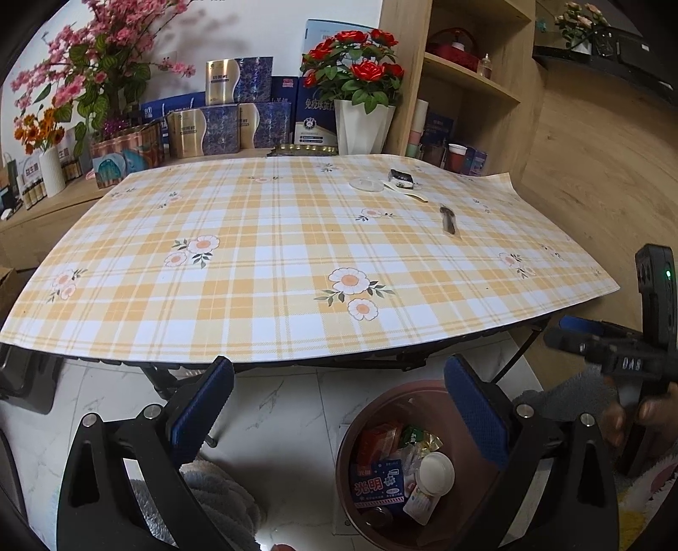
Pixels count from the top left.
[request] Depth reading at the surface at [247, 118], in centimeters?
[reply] Roughly 68.6 cm.
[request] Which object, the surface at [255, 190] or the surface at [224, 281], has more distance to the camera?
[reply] The surface at [255, 190] is farther.
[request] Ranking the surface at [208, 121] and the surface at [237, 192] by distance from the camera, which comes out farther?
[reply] Farther: the surface at [208, 121]
